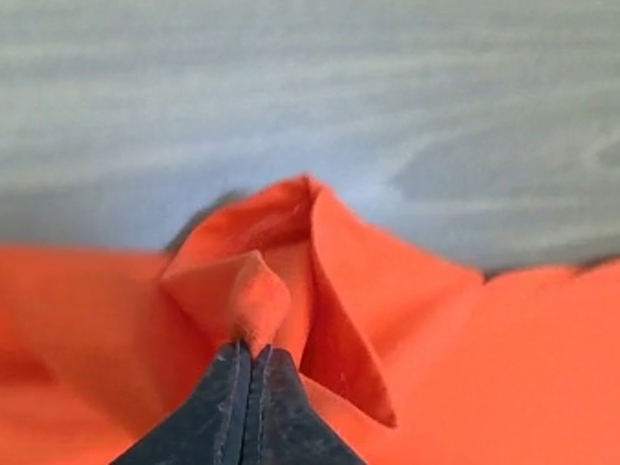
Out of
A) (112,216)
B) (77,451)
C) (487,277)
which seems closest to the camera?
(77,451)

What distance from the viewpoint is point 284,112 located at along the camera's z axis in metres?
0.261

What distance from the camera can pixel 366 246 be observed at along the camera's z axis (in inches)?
10.09

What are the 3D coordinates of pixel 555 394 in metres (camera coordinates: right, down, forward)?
(0.107, 0.071, 0.312)

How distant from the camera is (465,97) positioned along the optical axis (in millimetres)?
296

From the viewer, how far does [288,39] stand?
0.263 meters

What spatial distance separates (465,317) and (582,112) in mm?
113

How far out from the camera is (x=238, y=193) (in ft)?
0.827

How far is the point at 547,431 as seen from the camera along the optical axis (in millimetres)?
309

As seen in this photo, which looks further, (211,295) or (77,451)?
(77,451)

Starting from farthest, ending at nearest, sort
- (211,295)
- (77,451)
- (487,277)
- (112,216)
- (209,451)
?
1. (487,277)
2. (112,216)
3. (77,451)
4. (211,295)
5. (209,451)

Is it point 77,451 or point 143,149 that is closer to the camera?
point 77,451

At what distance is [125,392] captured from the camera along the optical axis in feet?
0.657

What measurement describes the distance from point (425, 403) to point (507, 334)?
0.049 meters

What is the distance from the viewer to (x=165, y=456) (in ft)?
0.278

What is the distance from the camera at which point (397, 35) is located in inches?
11.15

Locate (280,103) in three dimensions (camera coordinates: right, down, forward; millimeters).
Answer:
(-11, -46, 261)

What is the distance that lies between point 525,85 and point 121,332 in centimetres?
20.1

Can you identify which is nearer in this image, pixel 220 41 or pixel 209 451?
pixel 209 451

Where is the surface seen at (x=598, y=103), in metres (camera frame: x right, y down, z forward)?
(0.129, -0.057, 0.328)

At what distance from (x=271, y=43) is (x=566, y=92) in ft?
0.455

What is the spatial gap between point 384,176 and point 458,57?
6.0 cm

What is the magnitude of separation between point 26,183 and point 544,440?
0.234 meters
